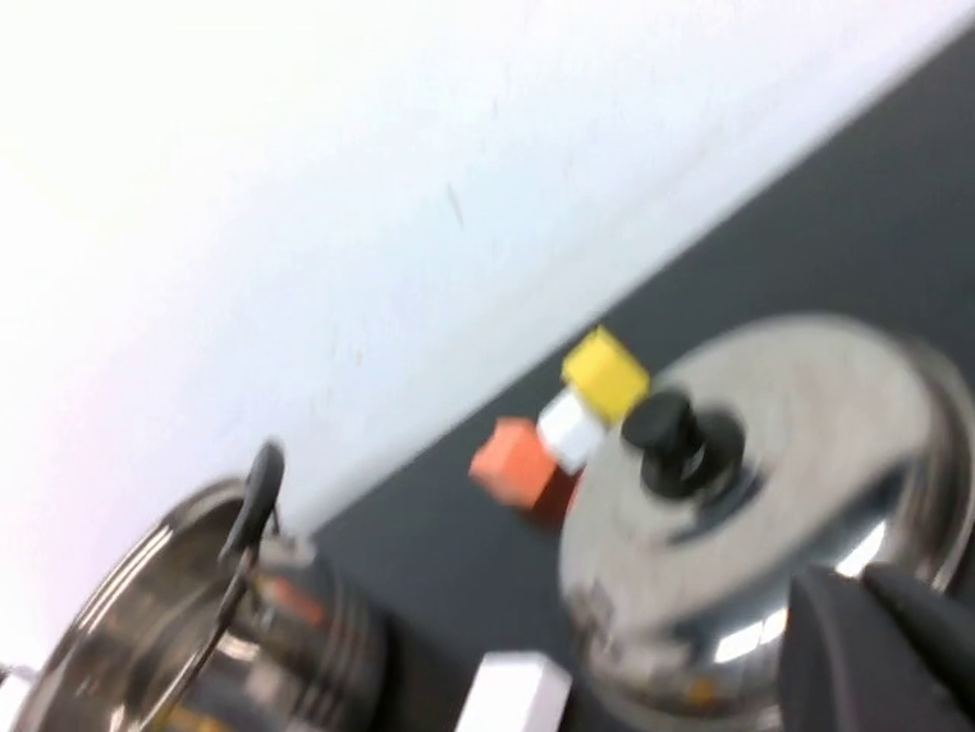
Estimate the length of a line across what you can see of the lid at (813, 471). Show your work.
Real span ≈ 22.2 cm
Opposite edges: (581, 663), (948, 360)
Span in the image = √((948 - 581)² + (663 - 360)²) = 476 px
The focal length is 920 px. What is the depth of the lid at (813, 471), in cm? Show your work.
Depth = focal length × real span / span in the image = 920 × 22.2 / 476 = 42.9 cm
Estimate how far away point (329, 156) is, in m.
0.631
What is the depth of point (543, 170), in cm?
64.4
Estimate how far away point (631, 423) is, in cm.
43.2
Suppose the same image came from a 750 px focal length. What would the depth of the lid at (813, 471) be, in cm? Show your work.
Depth = focal length × real span / span in the image = 750 × 22.2 / 476 = 35.0 cm
